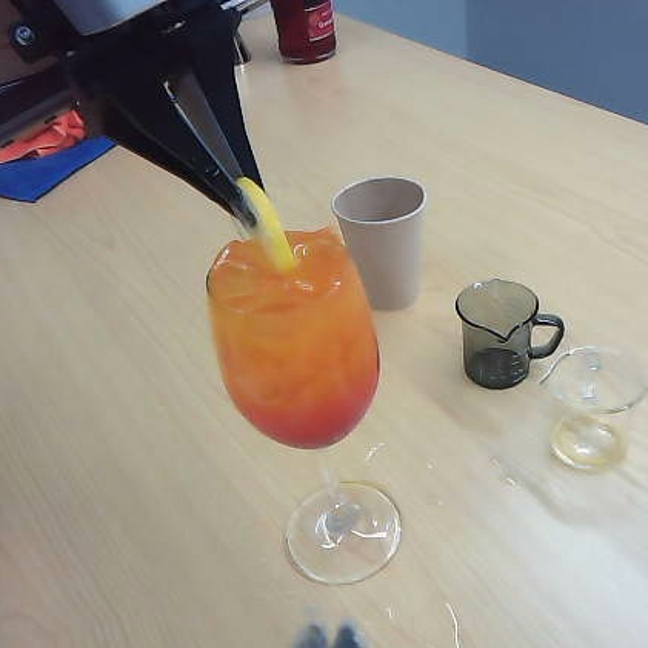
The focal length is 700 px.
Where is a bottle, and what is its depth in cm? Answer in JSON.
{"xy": [299, 26], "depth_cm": 103.9}
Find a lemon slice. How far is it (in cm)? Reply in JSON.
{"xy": [271, 234], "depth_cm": 30.7}
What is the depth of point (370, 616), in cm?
40.2
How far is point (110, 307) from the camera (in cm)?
65.1
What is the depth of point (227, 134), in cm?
31.0
